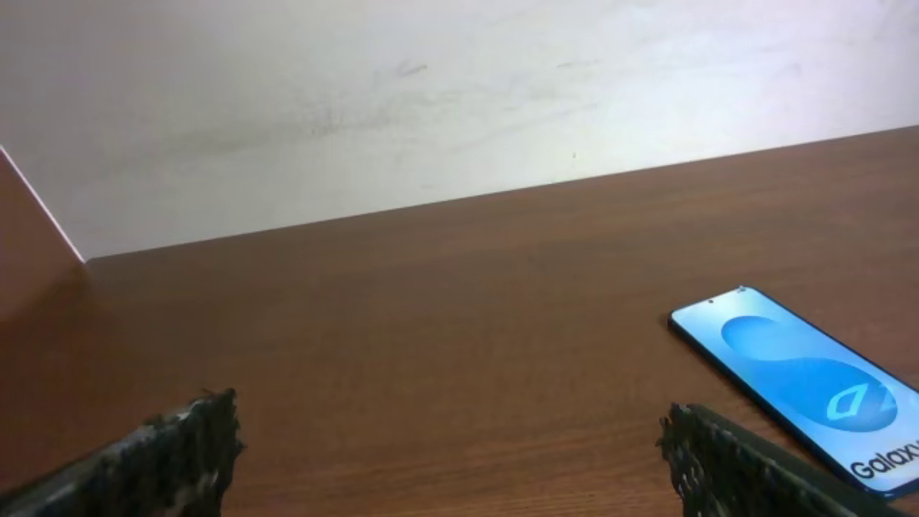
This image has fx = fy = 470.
the phone located at (847,408) lateral offset from jaws - 21.9 centimetres to the right
the phone located at (847,408) approach depth from the fingertips - 12.7 centimetres
